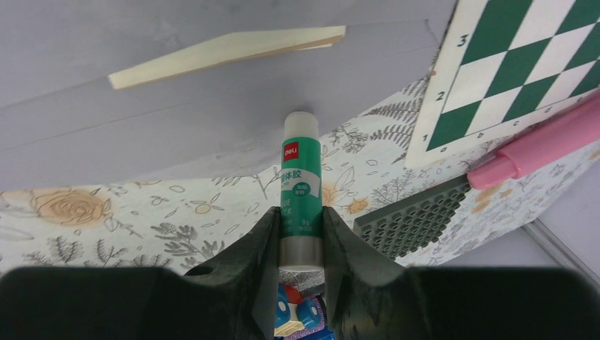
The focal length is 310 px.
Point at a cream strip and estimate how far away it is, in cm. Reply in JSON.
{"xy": [227, 46], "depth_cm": 12.1}
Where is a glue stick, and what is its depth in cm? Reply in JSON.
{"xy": [300, 171], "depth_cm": 14.0}
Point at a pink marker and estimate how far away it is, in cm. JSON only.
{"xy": [545, 145], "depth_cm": 27.2}
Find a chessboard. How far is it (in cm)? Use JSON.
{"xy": [524, 64], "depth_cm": 20.5}
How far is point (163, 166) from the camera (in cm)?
15.2
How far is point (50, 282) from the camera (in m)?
0.03
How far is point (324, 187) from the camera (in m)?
0.22
